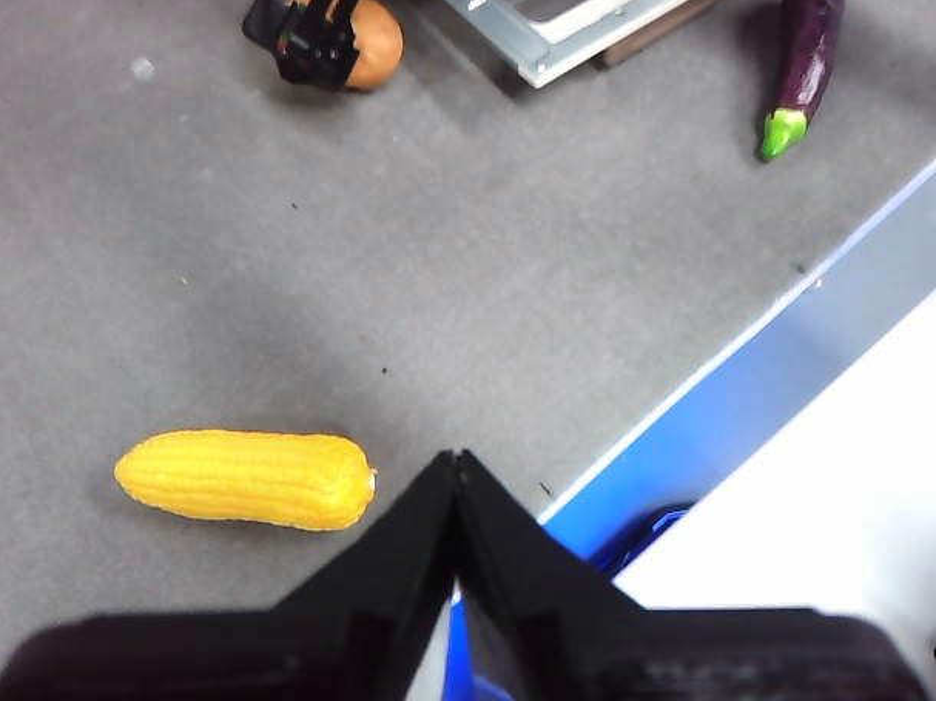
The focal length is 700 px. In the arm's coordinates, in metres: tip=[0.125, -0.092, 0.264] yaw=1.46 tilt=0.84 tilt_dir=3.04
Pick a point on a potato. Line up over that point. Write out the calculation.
Potato: at (363, 40)
Going straight down, the gripper lands at: (468, 630)
Offset right in the picture: about -0.063 m
Offset up in the picture: about 0.359 m
Picture right, in the arm's axes = (cos(yaw), sin(yaw)) = (cos(1.46), sin(1.46)) = (0.111, 0.994)
Picture up, in the arm's axes = (-sin(yaw), cos(yaw)) = (-0.994, 0.111)
Move = offset right * picture right + offset up * picture up = -0.063 * (0.111, 0.994) + 0.359 * (-0.994, 0.111) = (-0.364, -0.023) m
Target = tip + move = (0.125, -0.092) + (-0.364, -0.023) = (-0.239, -0.115) m
Length of the move = sqrt((-0.364)^2 + (-0.023)^2) = 0.365 m
Lined up already (within 0.02 m)? 0.365 >= 0.02, so no
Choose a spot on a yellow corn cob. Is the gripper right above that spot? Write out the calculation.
Yellow corn cob: at (245, 481)
Going straight down, the gripper lands at: (468, 630)
Offset right in the picture: about -0.108 m
Offset up in the picture: about 0.065 m
Picture right, in the arm's axes = (cos(yaw), sin(yaw)) = (cos(1.46), sin(1.46)) = (0.111, 0.994)
Picture up, in the arm's axes = (-sin(yaw), cos(yaw)) = (-0.994, 0.111)
Move = offset right * picture right + offset up * picture up = -0.108 * (0.111, 0.994) + 0.065 * (-0.994, 0.111) = (-0.077, -0.100) m
Target = tip + move = (0.125, -0.092) + (-0.077, -0.100) = (0.048, -0.192) m
Length of the move = sqrt((-0.077)^2 + (-0.100)^2) = 0.126 m
Lined up (within 0.02 m)? 0.126 >= 0.02, so no
